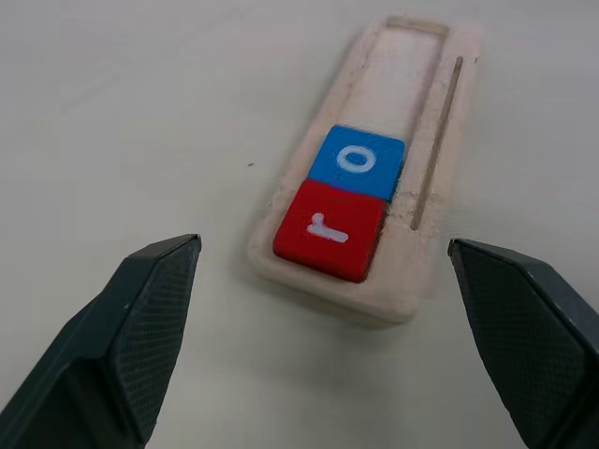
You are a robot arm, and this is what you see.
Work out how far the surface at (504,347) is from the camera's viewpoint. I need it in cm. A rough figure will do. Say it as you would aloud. Eight centimetres.
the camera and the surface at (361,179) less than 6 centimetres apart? Nope.
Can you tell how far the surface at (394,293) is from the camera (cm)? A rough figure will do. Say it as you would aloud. Twelve centimetres.
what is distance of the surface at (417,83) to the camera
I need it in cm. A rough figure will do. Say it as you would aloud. Nineteen centimetres.
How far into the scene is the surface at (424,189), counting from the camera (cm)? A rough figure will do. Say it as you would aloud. Fifteen centimetres.
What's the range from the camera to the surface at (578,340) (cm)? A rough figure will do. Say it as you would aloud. Six centimetres.
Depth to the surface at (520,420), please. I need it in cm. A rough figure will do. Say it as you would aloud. Seven centimetres.
